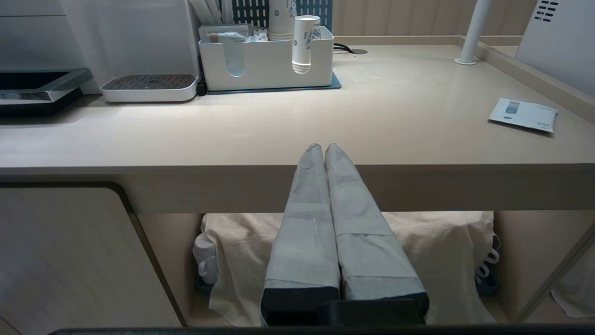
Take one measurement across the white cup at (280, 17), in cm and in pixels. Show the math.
Actual span ≈ 5.8 cm
Endpoints: (268, 17), (294, 17)
Span in the image = 294 - 268 = 26 px
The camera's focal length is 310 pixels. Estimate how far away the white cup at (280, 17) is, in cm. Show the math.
Depth = focal length × actual span / span in the image = 310 × 5.8 / 26 = 69.2 cm
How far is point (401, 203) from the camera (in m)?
0.48
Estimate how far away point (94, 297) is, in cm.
64.4
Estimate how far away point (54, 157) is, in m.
0.47
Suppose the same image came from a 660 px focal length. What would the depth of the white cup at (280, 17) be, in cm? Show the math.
Depth = focal length × actual span / span in the image = 660 × 5.8 / 26 = 147.2 cm
